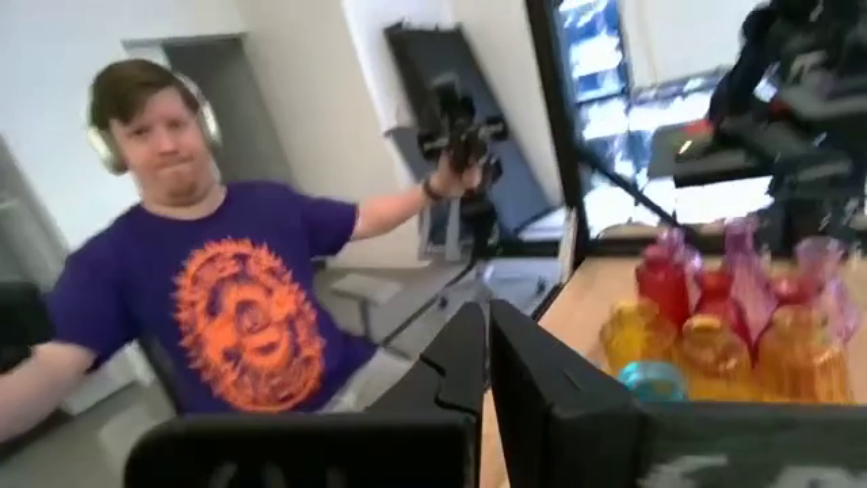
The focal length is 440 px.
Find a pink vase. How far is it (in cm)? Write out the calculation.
Location: (741, 259)
Opposite edges: (734, 283), (766, 274)
Apparent span = sqrt((766 - 734)**2 + (283 - 274)**2) = 33 px
Actual span ~ 3.2 cm
Distance = focal length * actual span / apparent span = 440 * 3.2 / 33 = 42.7 cm
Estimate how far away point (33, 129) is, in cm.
245.6
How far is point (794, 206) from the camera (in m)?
0.699
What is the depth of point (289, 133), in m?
3.690
